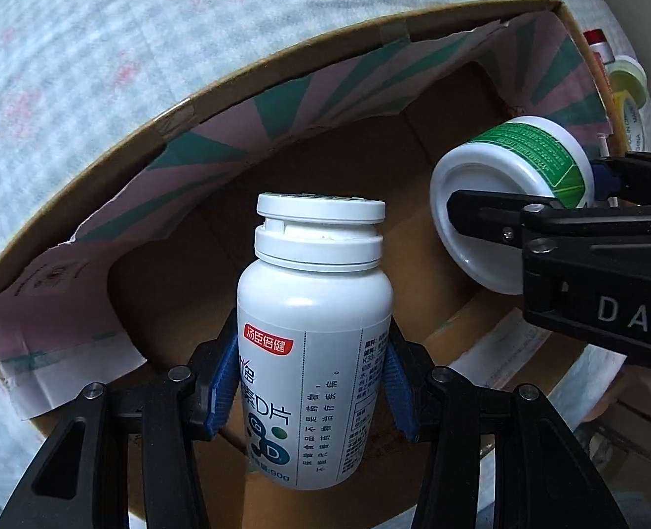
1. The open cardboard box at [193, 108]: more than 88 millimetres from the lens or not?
No.
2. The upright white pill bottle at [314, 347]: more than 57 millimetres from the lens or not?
Yes.
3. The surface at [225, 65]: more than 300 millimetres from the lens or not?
No.
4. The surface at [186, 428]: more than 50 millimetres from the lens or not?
Yes.
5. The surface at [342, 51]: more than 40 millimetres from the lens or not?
Yes.
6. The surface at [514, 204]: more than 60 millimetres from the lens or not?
Yes.
